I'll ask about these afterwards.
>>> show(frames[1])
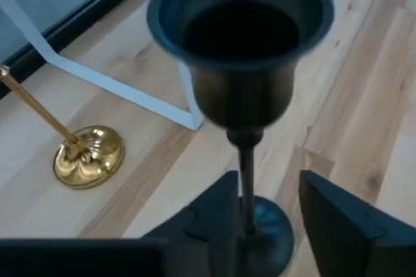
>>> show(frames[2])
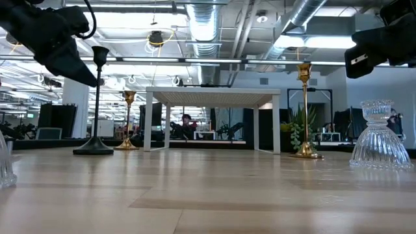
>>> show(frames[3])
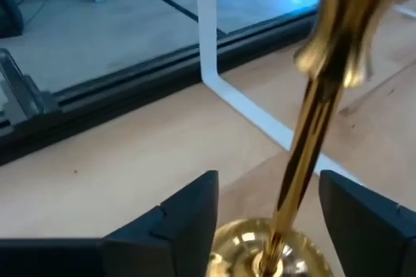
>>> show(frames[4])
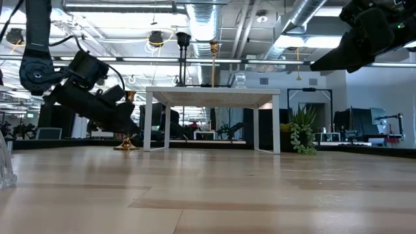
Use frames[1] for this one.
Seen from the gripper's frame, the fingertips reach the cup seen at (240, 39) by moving 0 in to the left, 2 in up and 1 in back.
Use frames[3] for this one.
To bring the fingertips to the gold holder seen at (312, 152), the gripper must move 0 in to the right, 1 in up and 2 in back.
